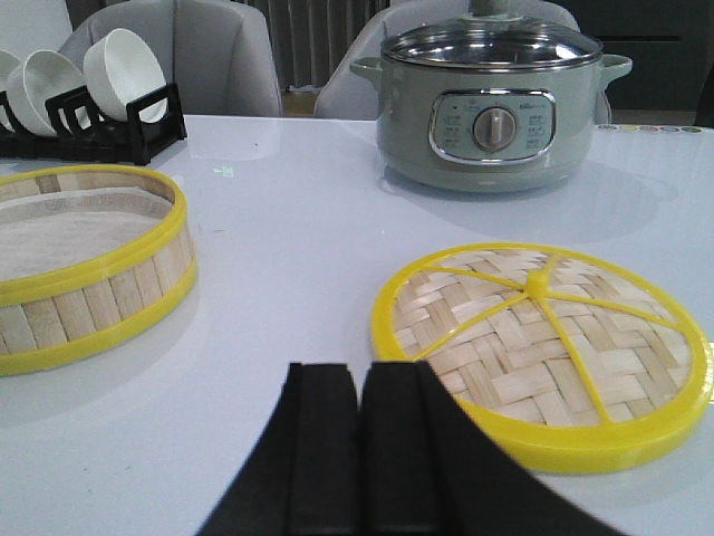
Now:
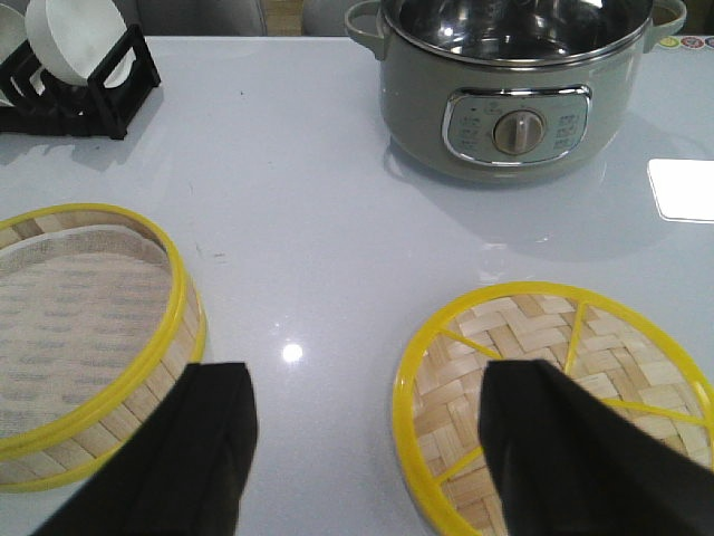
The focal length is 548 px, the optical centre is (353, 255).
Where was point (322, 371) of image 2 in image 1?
[306, 304]
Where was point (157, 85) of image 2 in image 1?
[183, 138]
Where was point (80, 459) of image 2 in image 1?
[54, 337]
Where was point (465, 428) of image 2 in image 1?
[443, 319]
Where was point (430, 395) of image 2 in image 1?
[409, 304]
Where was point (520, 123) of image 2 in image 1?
[495, 119]
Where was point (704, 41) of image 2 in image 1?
[659, 128]
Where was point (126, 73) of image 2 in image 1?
[159, 116]
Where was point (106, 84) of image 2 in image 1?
[141, 116]
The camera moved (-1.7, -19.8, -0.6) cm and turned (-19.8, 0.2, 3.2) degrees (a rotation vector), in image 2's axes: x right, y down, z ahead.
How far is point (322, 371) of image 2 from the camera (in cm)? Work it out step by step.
Match in image 1: (306, 304)
Lens distortion: small
Corrected for the turn = (306, 304) rotated by (19.8, -0.2, -3.2) degrees = (300, 114)
Disparity in y = 114 - 371 = -257 px
Pixels from centre = 114 - 255 = -141 px
Depth = (focal length · move down - pixels from centre · move ahead) / disparity = (548 · (-19.8) - (-141) · (-0.6)) / (-257) = (-10850.4 - 84.6) / (-257) = -10935 / (-257) = 42.5 cm
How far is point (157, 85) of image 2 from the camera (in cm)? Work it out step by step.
Match in image 1: (183, 138)
Lens distortion: small
Corrected for the turn = (183, 138) rotated by (19.8, -0.2, -3.2) degrees = (143, -74)
Disparity in y = -74 - 85 = -159 px
Pixels from centre = -74 - 255 = -329 px
Depth = (focal length · move down - pixels from centre · move ahead) / disparity = (548 · (-19.8) - (-329) · (-0.6)) / (-159) = (-10850.4 - 197.4) / (-159) = -11047.8 / (-159) = 69.5 cm
